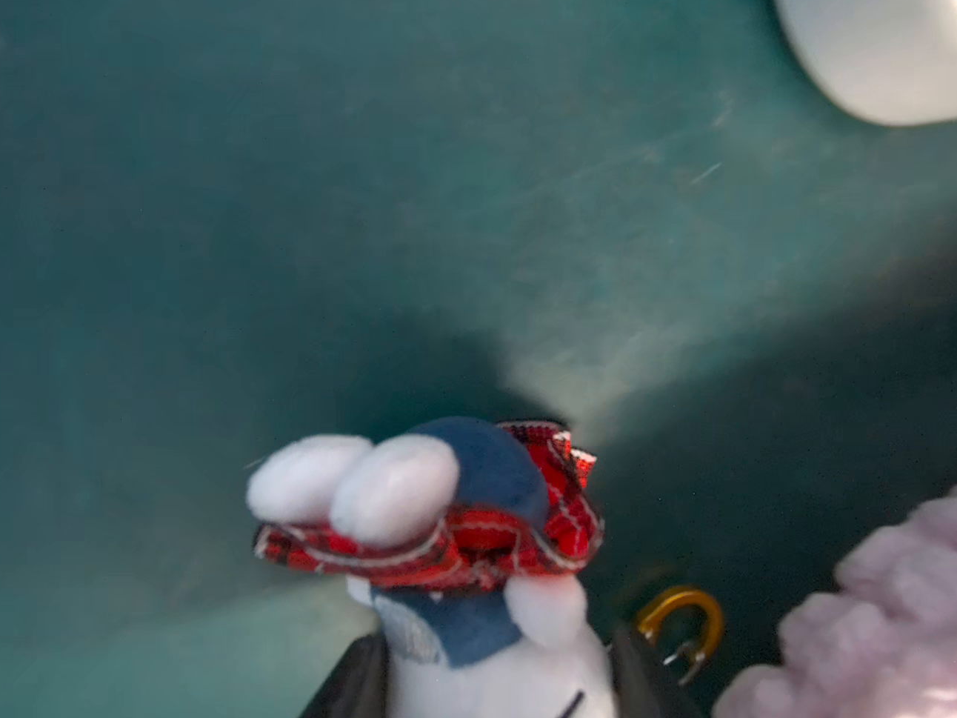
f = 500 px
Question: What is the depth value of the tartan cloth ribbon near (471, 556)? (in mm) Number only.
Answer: 82

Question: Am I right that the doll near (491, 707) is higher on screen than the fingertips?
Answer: no

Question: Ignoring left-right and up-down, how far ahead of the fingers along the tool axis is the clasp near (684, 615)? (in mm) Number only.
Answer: 26

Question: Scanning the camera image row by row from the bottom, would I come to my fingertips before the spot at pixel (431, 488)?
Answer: yes

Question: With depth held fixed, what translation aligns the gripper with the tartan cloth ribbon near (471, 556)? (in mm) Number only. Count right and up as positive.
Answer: [-5, 23]

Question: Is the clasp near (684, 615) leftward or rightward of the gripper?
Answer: right

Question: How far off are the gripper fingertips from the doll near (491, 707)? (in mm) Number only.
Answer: 18

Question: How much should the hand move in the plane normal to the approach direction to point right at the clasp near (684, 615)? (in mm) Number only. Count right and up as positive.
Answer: [48, -29]

